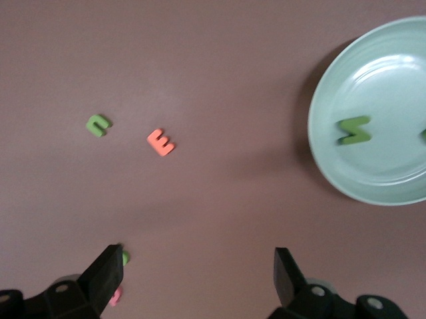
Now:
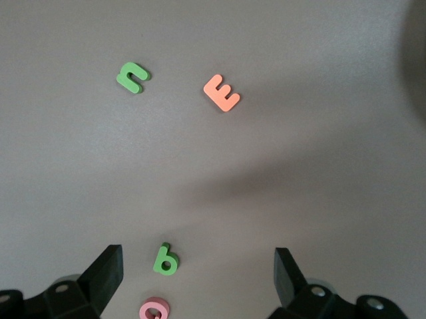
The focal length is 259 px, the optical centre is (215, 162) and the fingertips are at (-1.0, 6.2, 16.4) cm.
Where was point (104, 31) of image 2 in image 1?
[77, 90]
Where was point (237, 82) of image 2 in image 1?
[172, 135]
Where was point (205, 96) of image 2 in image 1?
[148, 143]
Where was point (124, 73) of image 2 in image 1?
[91, 122]
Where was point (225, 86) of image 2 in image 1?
[163, 138]
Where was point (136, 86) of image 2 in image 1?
[100, 131]
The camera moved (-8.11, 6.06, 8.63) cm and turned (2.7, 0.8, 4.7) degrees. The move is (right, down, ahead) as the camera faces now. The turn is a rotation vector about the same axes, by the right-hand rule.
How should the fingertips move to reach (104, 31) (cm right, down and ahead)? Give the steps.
Match in image 1: (77, 90)
Lens distortion: small
Corrected for the turn = (77, 90) rotated by (-2.7, -0.8, -4.7) degrees = (69, 114)
Parallax in y = 114 − 31 = 83 px
Pixels from centre = 114 − 162 = -48 px
Depth = (focal length × move down − pixels from centre × move ahead) / parallax = (259 × 6.06 − (-48) × 8.63) / 83 = (1569.54 − (-414.24)) / 83 = 1983.78 / 83 = 23.9 cm
Right of the camera ≈ -10.4 cm
Down from the camera ≈ -12.2 cm
Offset = (right, down, depth) − fingertips = (-10.4, -12.2, 23.9) − (-1.0, 6.2, 16.4) = (-9.4, -18.4, 7.5) cm
Is that point where the fingertips would close? no
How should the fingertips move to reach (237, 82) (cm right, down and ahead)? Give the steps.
Match in image 1: (172, 135)
Lens distortion: small
Corrected for the turn = (172, 135) rotated by (-2.7, -0.8, -4.7) degrees = (167, 151)
Parallax in x = 167 − 237 = -70 px
Pixels from centre = 167 − 215 = -48 px
Depth = (focal length × move right − pixels from centre × move ahead) / parallax = (259 × (-8.11) − (-48) × 8.63) / (-70) = (-2100.49 − (-414.24)) / (-70) = -1686.25 / (-70) = 24.1 cm
Right of the camera = (x − centre x) × depth / focal length = (237 − 215) × 24.1 / 259 = 2.0 cm
Down from the camera = (y − centre y) × depth / focal length = (82 − 162) × 24.1 / 259 = -7.4 cm
Offset = (right, down, depth) − fingertips = (2.0, -7.4, 24.1) − (-1.0, 6.2, 16.4) = (3.0, -13.6, 7.7) cm
Is that point where the fingertips would close? no
